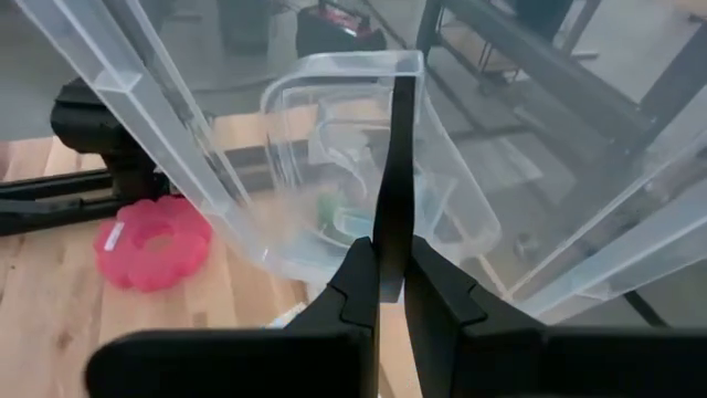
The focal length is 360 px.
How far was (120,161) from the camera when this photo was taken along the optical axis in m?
0.418

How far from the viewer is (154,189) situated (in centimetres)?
45.8

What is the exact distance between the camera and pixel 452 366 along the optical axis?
0.209ft

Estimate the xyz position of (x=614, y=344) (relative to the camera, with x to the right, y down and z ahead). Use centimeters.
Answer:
(2.6, 1.4, 3.5)

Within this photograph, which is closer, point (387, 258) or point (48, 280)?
point (387, 258)

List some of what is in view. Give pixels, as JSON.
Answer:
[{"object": "clear bin", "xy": [443, 210]}]

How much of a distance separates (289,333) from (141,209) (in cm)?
48.0

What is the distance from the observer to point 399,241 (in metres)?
0.096

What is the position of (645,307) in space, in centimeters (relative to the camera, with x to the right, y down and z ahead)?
(120.5, 45.1, 145.6)

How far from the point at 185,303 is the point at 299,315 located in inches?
15.29

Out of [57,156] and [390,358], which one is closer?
[390,358]

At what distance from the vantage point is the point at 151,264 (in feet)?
1.306

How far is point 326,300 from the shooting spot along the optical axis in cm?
6.8

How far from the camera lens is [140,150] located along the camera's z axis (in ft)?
1.393

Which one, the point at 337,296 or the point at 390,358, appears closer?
the point at 337,296

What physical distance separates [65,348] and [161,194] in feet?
0.643

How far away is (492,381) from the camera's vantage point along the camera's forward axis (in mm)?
51

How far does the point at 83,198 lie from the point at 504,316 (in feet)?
1.800
